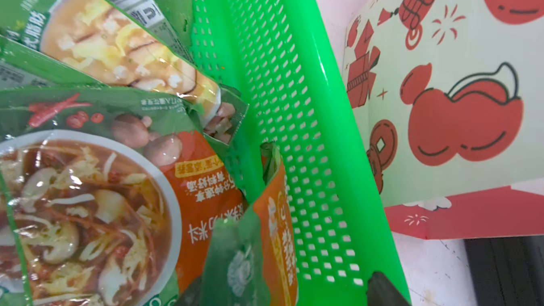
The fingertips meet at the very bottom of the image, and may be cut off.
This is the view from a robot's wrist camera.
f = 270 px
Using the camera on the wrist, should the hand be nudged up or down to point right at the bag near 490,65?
up

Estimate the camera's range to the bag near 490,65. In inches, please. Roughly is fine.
about 5 in

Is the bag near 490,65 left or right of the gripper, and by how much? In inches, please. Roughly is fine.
4 in to the right

